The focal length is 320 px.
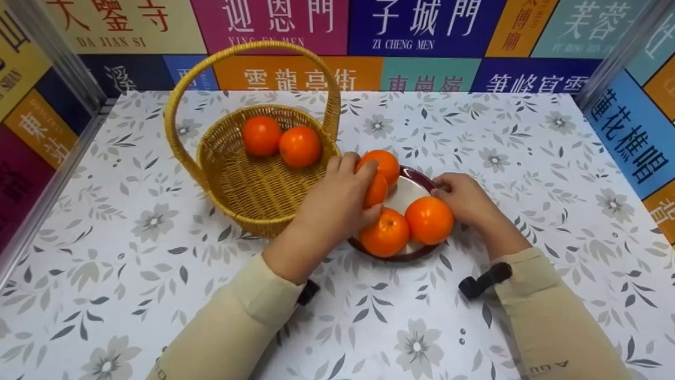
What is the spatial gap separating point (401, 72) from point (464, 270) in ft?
1.559

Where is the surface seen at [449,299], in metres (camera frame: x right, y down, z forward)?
(0.175, 0.170, 0.487)

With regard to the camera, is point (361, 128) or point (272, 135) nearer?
point (272, 135)

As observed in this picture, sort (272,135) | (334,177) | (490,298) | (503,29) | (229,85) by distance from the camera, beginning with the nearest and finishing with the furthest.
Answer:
(334,177) < (490,298) < (272,135) < (503,29) < (229,85)

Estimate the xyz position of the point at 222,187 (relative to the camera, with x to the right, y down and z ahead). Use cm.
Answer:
(-21.5, -0.5, 59.6)

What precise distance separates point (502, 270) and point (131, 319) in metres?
0.540

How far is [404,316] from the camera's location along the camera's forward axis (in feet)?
1.546

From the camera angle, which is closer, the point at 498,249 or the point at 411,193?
the point at 498,249

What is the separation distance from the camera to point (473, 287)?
469 millimetres

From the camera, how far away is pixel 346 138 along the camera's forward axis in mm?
686

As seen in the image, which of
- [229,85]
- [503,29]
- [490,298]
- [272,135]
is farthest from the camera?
[229,85]

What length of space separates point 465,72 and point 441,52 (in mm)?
86

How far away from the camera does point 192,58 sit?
735 mm

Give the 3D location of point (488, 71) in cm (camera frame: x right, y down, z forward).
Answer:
(36.2, -28.3, 74.8)

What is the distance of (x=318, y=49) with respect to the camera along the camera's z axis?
698mm

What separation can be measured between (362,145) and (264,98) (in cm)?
27.6

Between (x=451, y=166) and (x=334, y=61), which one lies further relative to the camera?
(x=334, y=61)

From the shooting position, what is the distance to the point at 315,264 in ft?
1.235

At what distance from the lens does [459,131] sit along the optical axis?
70.3cm

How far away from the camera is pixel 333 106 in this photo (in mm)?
524

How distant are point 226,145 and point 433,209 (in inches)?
16.18

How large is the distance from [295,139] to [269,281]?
30.2cm

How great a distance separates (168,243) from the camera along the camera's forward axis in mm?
539
